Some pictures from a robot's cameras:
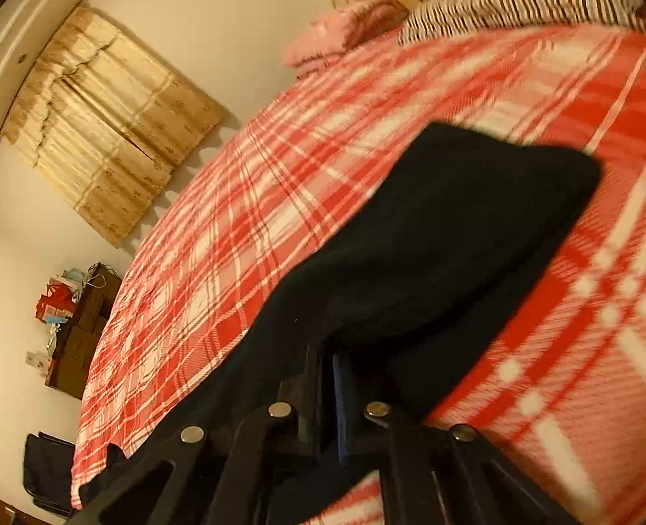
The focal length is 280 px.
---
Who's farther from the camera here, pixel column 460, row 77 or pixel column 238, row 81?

Pixel column 238, row 81.

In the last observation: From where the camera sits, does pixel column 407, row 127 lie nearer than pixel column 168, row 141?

Yes.

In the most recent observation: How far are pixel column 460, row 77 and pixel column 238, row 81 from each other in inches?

About 82.0 inches.

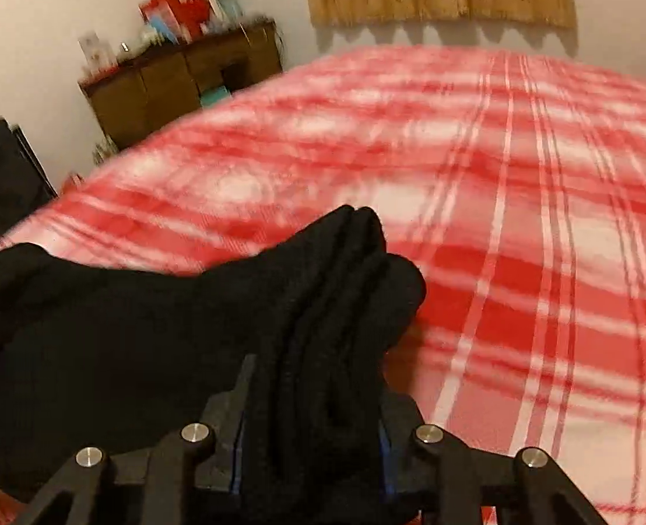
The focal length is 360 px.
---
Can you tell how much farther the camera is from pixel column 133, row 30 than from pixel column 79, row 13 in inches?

About 12.9 inches.

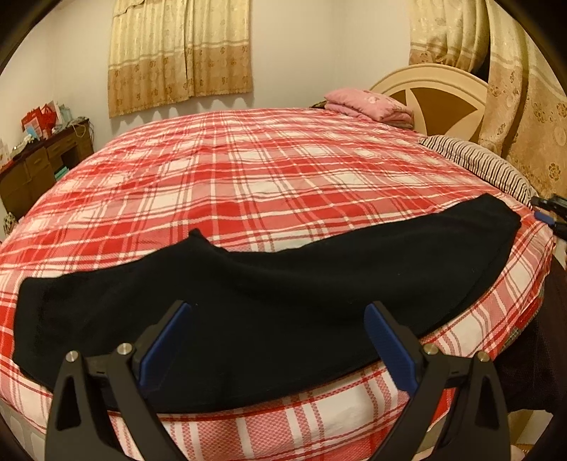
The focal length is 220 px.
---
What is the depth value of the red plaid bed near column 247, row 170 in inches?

About 16.0 inches.

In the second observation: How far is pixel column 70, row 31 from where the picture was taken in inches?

About 51.1 inches.

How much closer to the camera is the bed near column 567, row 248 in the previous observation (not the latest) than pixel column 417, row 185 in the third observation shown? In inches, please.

7.5 inches.

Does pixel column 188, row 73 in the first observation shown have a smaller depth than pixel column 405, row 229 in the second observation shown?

No.

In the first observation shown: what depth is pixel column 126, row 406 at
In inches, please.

About 14.2 inches.

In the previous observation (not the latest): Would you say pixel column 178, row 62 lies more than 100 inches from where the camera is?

No.

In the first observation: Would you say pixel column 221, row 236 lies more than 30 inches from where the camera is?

No.

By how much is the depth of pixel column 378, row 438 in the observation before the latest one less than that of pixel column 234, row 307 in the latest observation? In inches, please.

3.9 inches.

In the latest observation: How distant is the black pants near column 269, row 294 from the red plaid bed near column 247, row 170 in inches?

About 11.5 inches.

